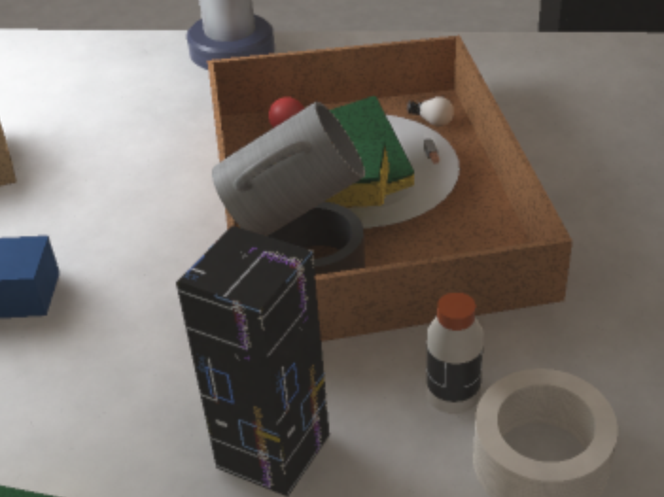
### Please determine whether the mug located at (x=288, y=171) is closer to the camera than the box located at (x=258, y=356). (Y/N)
N.

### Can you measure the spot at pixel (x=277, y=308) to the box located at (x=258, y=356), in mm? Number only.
37

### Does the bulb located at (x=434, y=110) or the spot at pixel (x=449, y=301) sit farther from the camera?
bulb located at (x=434, y=110)

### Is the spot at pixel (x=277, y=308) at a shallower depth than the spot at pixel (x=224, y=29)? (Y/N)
Y.

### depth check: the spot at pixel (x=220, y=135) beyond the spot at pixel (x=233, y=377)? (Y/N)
Y.

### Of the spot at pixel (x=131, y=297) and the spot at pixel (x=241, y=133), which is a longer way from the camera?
spot at pixel (x=241, y=133)

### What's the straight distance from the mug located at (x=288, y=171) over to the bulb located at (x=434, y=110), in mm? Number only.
318

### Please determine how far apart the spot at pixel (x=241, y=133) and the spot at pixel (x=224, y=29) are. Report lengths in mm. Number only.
173

